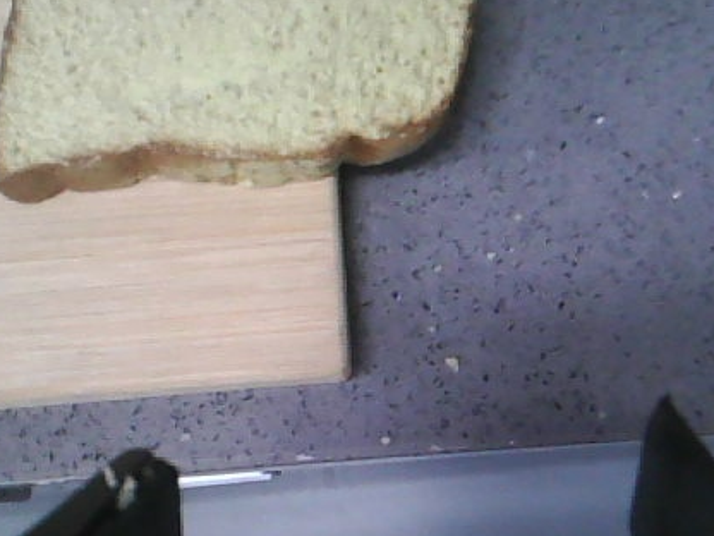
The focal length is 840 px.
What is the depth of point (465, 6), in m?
0.253
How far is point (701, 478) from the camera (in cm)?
9.8
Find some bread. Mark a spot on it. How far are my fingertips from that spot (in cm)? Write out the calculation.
Where the fingertips would meet: pixel (405, 504), depth ~ 11.7 cm
Bread: pixel (265, 33), depth ~ 25.2 cm
Ahead = object depth - fingertip depth = 25.2 - 11.7 = 13.5 cm
Right of the fingertips ~ -3.8 cm
Down from the fingertips ~ -10.3 cm
Total distance = sqrt(ahead**2 + right**2 + down**2) = sqrt(13.5**2 + (-3.8)**2 + (-10.3)**2) = 17.4 cm
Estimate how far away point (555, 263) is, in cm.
26.5
